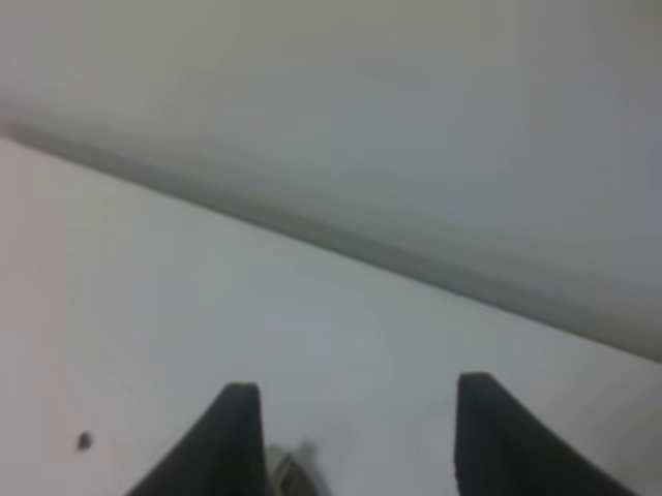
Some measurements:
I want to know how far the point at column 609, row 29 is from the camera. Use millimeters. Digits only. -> 295
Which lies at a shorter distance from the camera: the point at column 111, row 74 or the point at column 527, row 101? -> point at column 527, row 101
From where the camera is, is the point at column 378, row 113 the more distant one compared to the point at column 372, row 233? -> no
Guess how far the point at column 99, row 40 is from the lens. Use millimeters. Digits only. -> 478
